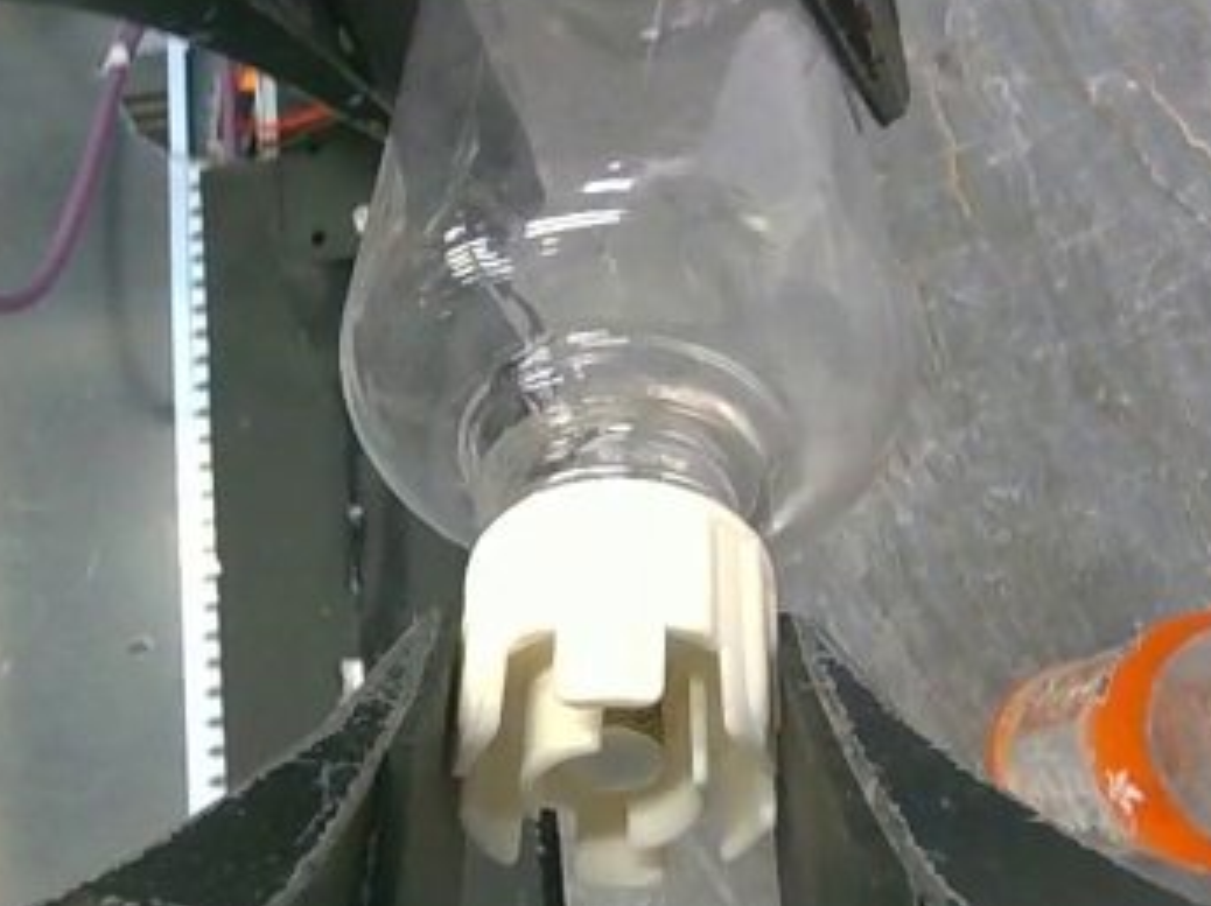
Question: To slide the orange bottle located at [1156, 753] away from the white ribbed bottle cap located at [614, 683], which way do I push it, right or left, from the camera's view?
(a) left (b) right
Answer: b

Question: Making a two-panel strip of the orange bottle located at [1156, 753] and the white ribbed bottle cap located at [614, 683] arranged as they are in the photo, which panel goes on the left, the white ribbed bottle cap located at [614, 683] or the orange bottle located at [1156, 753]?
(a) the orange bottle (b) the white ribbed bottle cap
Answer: b

